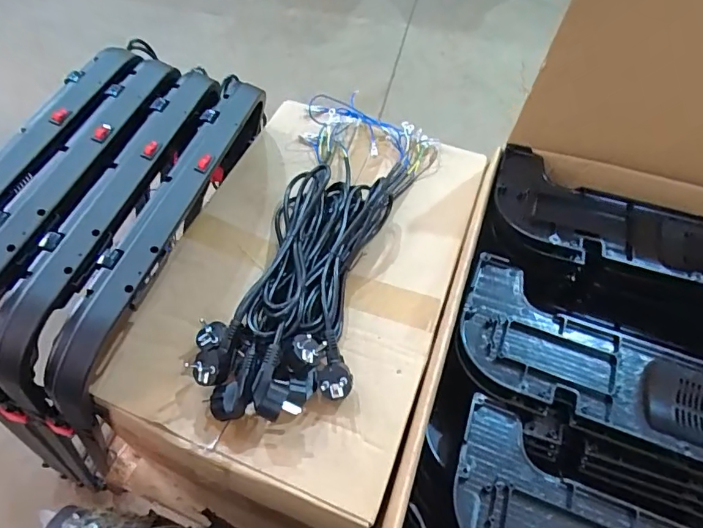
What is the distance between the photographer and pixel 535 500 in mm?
507

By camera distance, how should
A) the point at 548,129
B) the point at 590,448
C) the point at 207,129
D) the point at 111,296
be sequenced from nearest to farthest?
the point at 111,296 → the point at 590,448 → the point at 207,129 → the point at 548,129

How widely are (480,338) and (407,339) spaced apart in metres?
0.098

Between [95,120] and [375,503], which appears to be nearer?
[375,503]

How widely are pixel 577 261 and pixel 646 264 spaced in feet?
0.251

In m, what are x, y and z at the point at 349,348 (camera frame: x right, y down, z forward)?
(-0.003, 0.097, 0.567)

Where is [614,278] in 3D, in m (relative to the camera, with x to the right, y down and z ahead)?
(0.320, 0.018, 0.628)

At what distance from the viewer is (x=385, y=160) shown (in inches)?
29.59

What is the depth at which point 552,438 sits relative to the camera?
551mm

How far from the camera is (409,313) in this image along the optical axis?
588 millimetres

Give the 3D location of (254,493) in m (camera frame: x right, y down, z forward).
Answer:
(-0.105, 0.246, 0.517)

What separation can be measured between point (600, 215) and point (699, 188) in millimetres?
177

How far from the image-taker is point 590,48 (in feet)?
1.973

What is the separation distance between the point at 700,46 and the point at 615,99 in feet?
0.318

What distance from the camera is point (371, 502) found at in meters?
0.458

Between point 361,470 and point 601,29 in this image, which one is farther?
point 601,29

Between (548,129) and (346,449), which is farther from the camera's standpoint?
(548,129)

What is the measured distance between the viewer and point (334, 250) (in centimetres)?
59.9

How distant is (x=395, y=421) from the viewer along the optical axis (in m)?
0.511

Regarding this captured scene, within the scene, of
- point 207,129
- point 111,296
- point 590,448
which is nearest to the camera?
point 111,296

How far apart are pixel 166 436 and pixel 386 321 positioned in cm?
27.4

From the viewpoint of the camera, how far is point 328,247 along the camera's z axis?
2.021 feet

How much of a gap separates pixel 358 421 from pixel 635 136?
1.758 feet
